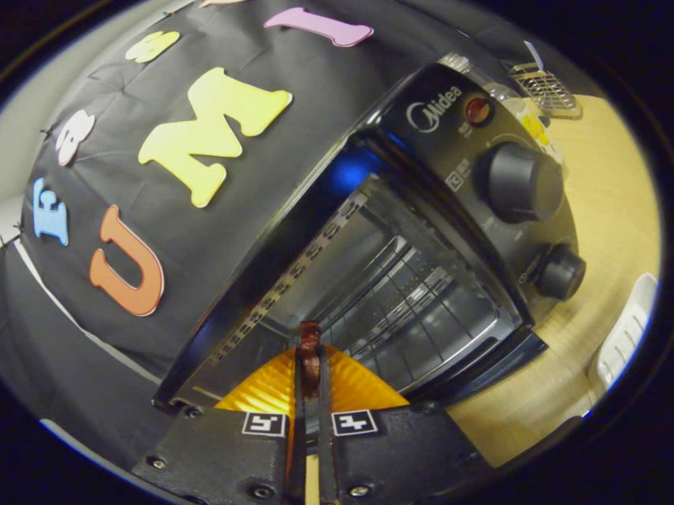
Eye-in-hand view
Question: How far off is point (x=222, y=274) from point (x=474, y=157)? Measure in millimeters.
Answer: Around 541 mm.

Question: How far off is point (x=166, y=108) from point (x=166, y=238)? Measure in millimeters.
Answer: Around 397 mm.

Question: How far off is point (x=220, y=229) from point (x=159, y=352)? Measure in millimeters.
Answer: Around 489 mm.

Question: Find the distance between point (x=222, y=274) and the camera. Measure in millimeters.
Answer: Looks like 498 mm.

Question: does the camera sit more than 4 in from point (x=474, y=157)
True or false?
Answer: False.

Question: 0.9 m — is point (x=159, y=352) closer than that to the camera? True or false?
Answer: True.

